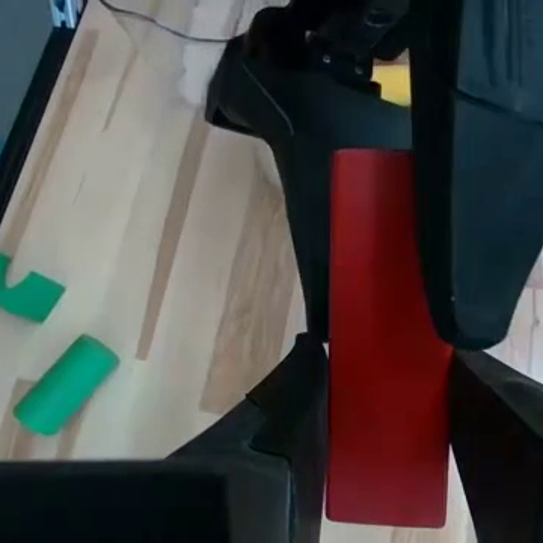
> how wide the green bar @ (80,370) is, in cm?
roughly 2.9 centimetres
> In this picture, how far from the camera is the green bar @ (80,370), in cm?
roughly 30.7 centimetres
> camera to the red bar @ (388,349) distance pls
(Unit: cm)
roughly 9.7 centimetres
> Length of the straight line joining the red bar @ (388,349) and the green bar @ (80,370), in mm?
roughly 275 millimetres
